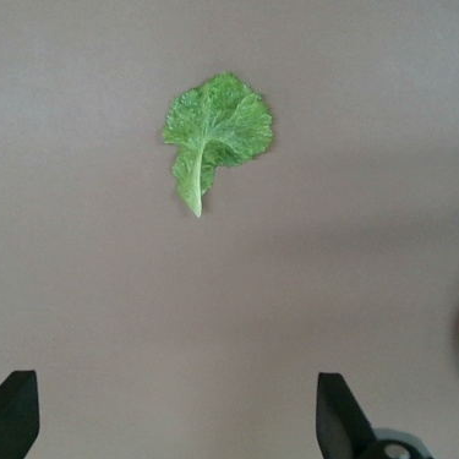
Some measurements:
gap fingertips the lettuce seen at x=216, y=136: 438 millimeters
